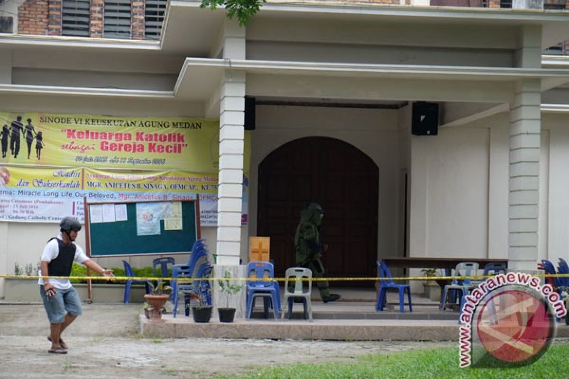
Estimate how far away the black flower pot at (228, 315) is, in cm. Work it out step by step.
Edges: (217, 310), (236, 310)
Real span ≈ 27.2 cm
Span in pixels = 236 − 217 = 19 px
Focal length ≈ 970 px
Depth = focal length × real span / span in pixels = 970 × 27.2 / 19 = 1388.6 cm
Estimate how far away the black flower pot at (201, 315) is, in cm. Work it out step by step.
Edges: (192, 314), (211, 314)
Real span ≈ 27.7 cm
Span in pixels = 211 − 192 = 19 px
Depth = focal length × real span / span in pixels = 970 × 27.7 / 19 = 1414.2 cm
